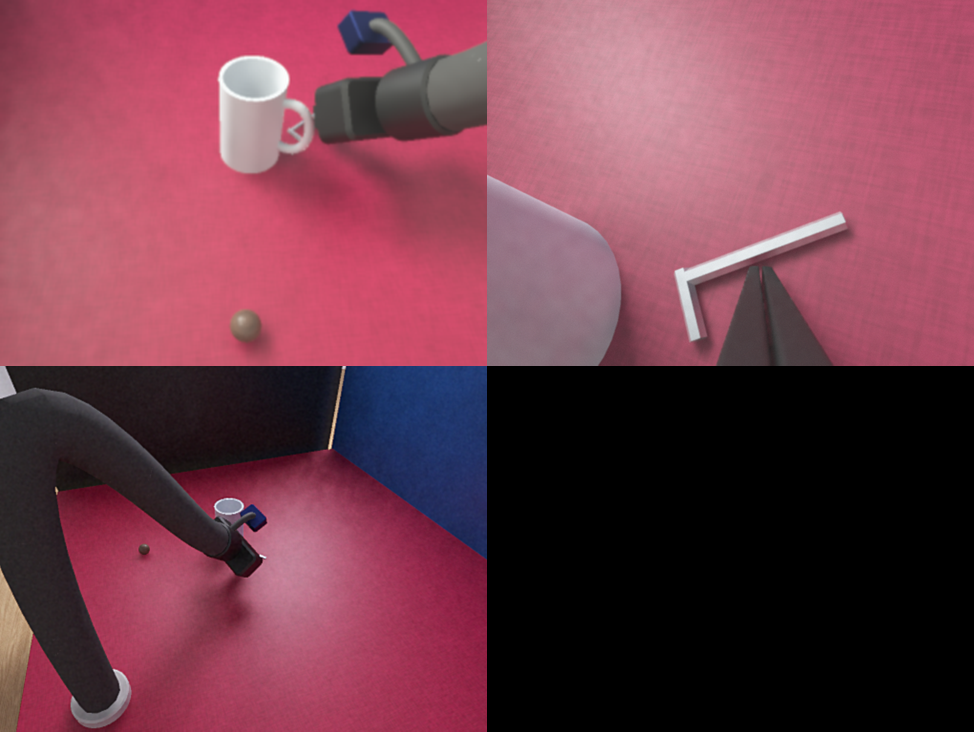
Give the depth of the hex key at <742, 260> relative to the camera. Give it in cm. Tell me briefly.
About 13.1cm from the camera.
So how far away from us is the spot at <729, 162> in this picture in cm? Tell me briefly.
It's about 15.2cm away.
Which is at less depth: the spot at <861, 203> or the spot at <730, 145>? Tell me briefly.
The spot at <861, 203> is nearer.
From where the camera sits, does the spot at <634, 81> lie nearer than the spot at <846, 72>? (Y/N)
N
